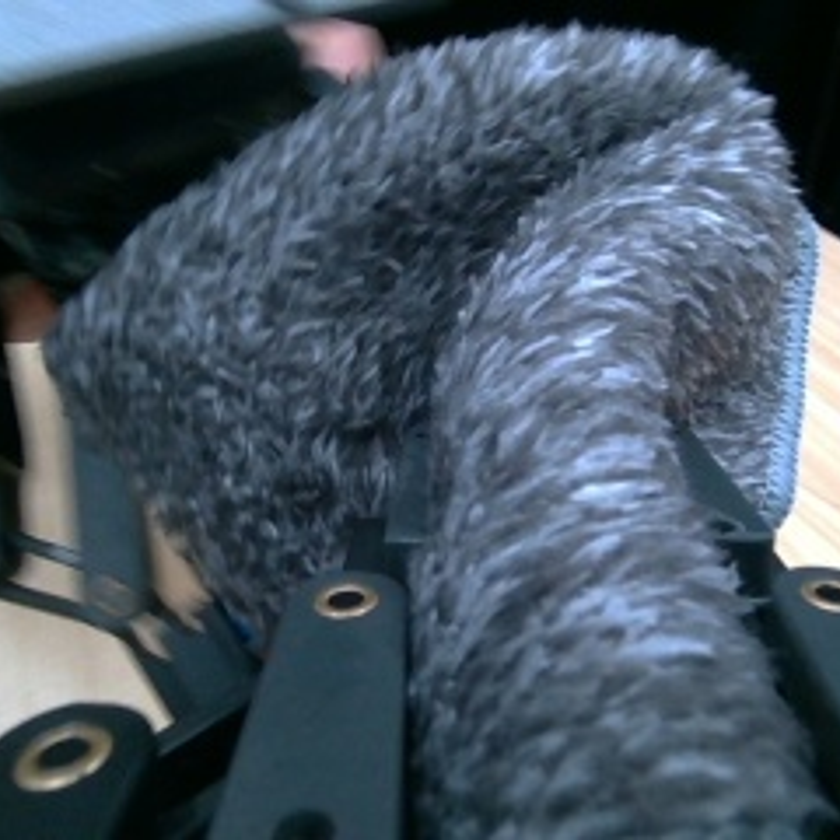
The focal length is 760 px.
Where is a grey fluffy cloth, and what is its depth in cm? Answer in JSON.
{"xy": [488, 257], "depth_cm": 9.4}
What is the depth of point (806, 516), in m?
0.324
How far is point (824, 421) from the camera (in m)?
0.382
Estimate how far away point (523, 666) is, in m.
0.065
